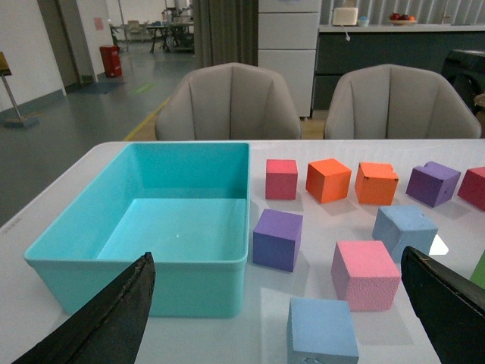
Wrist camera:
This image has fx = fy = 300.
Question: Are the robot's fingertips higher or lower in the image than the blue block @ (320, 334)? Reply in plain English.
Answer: The robot's fingertips are higher in the image.

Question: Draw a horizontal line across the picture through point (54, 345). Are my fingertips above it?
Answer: Yes.

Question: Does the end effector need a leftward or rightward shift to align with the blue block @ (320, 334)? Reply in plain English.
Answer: To center on the blue block @ (320, 334), the arm must translate right.

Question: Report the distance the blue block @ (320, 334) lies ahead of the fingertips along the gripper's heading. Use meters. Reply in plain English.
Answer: Along the tool axis, the blue block @ (320, 334) sits beyond the tool tip by 0.096 m.

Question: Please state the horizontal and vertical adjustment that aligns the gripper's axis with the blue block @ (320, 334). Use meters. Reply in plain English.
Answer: To center the blue block @ (320, 334) on the tool axis, the gripper moves 0.064 m right and 0.189 m down.

